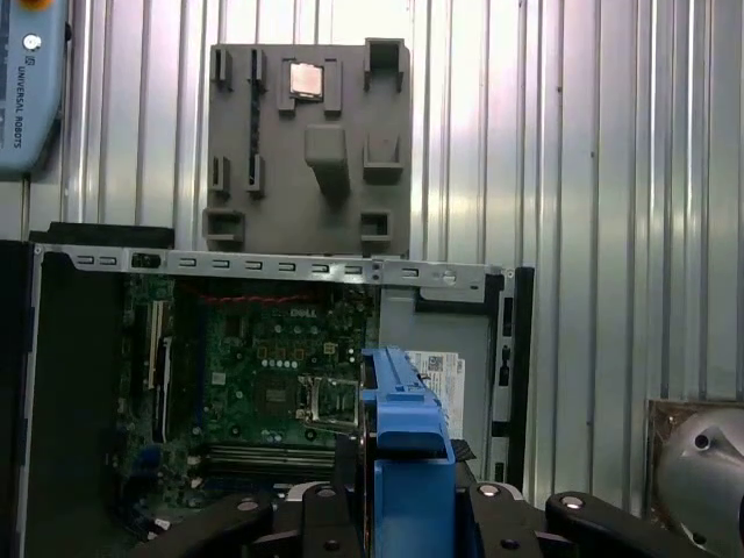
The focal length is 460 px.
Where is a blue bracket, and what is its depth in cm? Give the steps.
Location: (414, 462)
Edge pixels: (378, 456), (453, 449)
Apparent size = sqrt((453 - 378)^2 + (456 - 449)^2) = 75 px
Real size: about 2.0 cm
Depth = focal length * real size / apparent size = 460 * 2.0 / 75 = 12.3 cm
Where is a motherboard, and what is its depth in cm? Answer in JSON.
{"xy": [238, 386], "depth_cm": 45.8}
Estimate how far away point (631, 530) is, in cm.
9.9
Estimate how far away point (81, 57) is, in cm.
48.2
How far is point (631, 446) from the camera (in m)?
0.481
